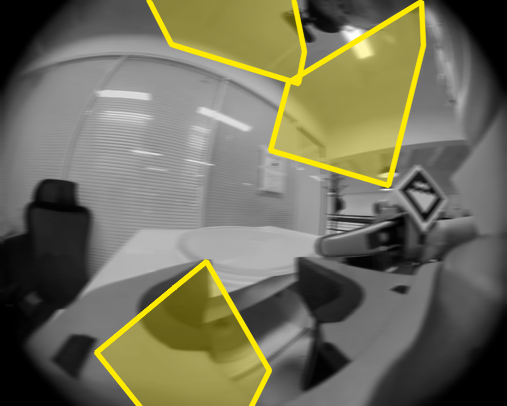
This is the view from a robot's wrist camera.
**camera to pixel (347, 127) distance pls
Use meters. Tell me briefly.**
Roughly 1.644 m from the viewpoint.

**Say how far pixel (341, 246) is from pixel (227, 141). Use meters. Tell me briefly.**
Approximately 1.030 m.

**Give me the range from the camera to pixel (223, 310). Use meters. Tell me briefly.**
The depth is 0.086 m.

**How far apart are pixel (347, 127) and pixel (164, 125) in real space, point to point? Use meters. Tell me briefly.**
Approximately 2.691 m.

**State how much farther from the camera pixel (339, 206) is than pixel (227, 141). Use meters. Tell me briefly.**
Roughly 0.794 m.

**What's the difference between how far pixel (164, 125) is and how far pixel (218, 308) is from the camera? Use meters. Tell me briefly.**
0.552 m.

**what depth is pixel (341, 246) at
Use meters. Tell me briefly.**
I'd estimate 0.109 m.

